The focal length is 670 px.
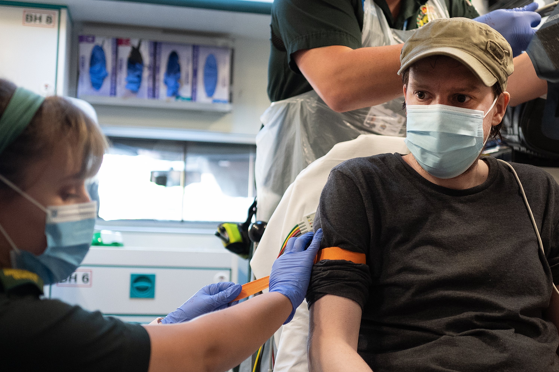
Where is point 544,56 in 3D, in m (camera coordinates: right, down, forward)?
(0.71, -0.35, 1.79)

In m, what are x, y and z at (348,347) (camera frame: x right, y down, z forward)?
(0.13, 0.31, 1.29)

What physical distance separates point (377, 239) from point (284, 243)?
0.26m

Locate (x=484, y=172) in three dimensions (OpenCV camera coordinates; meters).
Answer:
(0.48, -0.03, 1.57)

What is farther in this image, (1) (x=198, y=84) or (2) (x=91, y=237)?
(1) (x=198, y=84)

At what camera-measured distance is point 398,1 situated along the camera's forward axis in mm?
2187

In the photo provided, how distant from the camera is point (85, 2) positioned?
3.72m

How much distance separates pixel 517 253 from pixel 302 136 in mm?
819

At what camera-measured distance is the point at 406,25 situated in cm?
218

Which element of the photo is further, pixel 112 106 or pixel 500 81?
pixel 112 106

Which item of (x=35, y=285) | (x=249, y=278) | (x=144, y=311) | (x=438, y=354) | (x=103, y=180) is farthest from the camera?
(x=103, y=180)

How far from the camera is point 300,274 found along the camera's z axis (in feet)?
4.36

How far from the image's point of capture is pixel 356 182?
4.81ft

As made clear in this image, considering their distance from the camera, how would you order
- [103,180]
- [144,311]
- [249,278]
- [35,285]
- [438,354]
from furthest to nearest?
[103,180] > [144,311] > [249,278] > [438,354] > [35,285]

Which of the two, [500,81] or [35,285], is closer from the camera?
[35,285]

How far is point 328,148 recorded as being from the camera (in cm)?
206

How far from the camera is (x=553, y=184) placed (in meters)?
1.57

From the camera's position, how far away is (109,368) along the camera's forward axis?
88 cm

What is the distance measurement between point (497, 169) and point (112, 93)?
293cm

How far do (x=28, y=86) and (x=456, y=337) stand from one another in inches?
124

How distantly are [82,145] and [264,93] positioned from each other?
330 cm

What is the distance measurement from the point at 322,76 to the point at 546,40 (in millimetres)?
610

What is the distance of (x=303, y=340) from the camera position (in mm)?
1573
